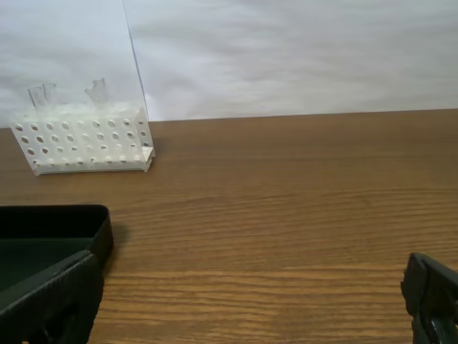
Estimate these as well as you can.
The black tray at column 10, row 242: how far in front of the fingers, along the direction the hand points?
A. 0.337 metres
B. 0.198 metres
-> B
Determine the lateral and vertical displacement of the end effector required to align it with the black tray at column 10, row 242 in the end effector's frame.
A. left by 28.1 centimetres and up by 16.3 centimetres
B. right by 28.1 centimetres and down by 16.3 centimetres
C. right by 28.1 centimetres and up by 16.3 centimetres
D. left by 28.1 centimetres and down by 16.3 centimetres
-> D
